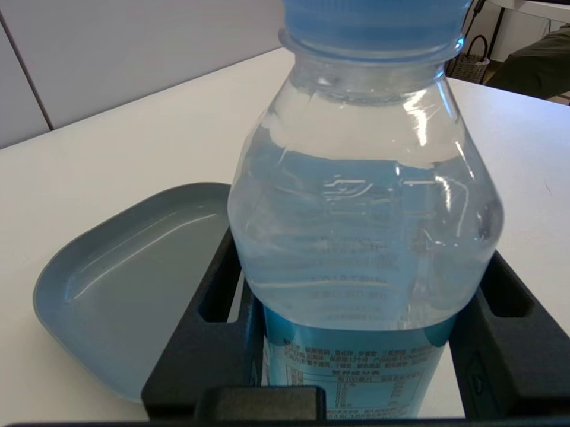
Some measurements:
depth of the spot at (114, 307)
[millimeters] 217 millimeters
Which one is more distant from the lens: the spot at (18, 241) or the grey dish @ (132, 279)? the spot at (18, 241)
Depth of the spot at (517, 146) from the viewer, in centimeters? 35.5 centimeters
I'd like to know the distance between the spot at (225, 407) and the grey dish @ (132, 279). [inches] 7.5 inches
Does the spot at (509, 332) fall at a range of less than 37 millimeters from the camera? no
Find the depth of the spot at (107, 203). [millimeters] 300 millimeters
